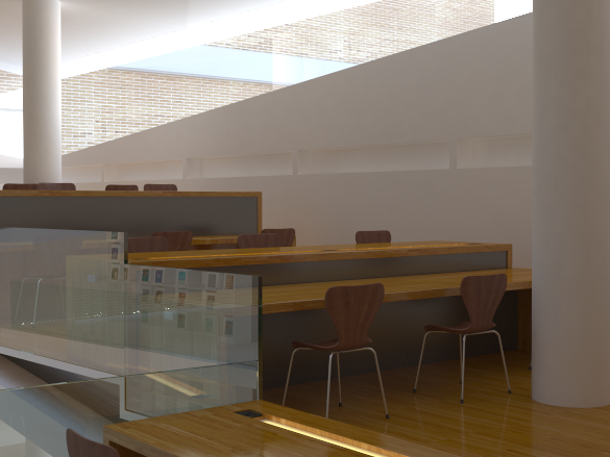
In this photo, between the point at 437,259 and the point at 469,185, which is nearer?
the point at 437,259

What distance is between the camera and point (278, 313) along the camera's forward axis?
5471mm

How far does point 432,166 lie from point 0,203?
3.81 m

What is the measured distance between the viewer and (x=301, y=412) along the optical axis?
3818 mm

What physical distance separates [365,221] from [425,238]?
0.81m

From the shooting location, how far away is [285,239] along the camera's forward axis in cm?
829

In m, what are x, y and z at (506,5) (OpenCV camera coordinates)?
(1.68, -1.86, 7.71)

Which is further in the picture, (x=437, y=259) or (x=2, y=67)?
(x=2, y=67)

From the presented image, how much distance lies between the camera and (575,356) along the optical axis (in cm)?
495

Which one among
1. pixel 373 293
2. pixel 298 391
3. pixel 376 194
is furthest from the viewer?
pixel 376 194

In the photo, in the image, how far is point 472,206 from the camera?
7.87 metres

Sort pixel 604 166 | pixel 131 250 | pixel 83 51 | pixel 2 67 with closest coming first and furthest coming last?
1. pixel 604 166
2. pixel 131 250
3. pixel 83 51
4. pixel 2 67

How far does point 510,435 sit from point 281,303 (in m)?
1.25

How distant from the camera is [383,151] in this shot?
9015 millimetres

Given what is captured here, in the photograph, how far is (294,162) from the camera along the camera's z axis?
9.74m

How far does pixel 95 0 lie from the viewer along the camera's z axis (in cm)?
1042

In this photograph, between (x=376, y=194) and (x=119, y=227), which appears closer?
(x=119, y=227)

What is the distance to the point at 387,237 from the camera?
759cm

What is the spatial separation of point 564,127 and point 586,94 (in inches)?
8.1

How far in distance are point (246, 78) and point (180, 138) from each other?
4.58 ft

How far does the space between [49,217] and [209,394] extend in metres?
4.09

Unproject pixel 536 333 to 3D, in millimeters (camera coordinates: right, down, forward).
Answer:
(1270, 578, 5106)

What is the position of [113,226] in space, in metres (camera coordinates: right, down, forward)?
(-1.65, -0.02, 7.95)
